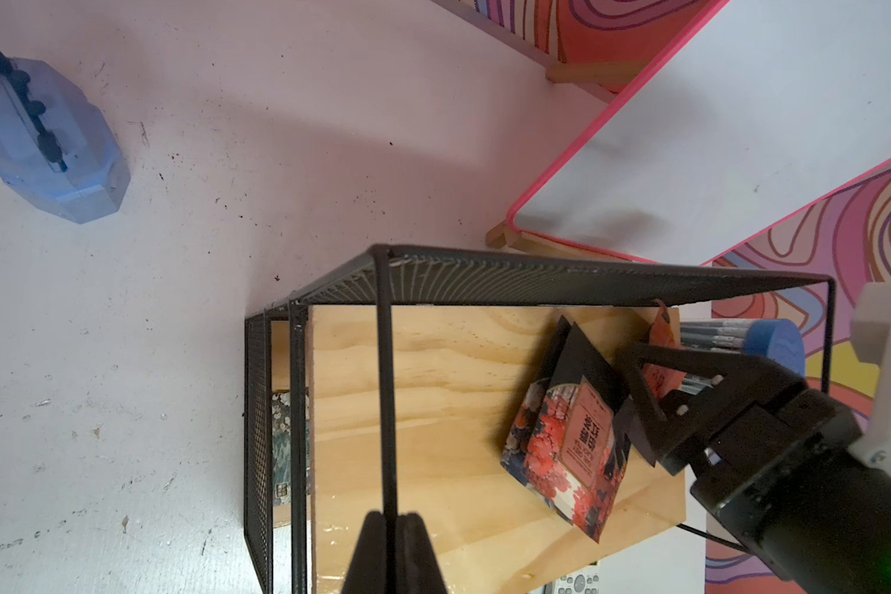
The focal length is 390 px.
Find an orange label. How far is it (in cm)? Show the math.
Position in the image: (588, 422)
Endpoints: (575, 477), (597, 393)
Size in pixels = sqrt((597 - 575)**2 + (477 - 393)**2) = 87 px
Physical size ~ 4.9 cm
Depth = focal length * physical size / size in pixels = 390 * 4.9 / 87 = 22.0 cm
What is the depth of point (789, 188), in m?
0.40
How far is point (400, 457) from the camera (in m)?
0.19
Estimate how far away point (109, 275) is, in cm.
27.1
